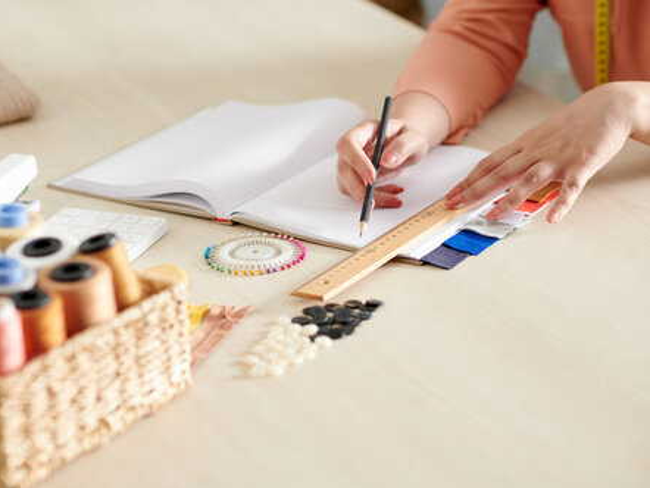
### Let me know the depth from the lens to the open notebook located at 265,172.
~158.4 cm

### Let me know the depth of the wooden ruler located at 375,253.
~143.7 cm

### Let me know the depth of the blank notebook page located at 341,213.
~152.9 cm

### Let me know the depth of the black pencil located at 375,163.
~154.1 cm

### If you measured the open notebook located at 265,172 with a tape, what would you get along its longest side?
~44.3 cm

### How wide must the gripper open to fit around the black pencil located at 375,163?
~0.6 cm

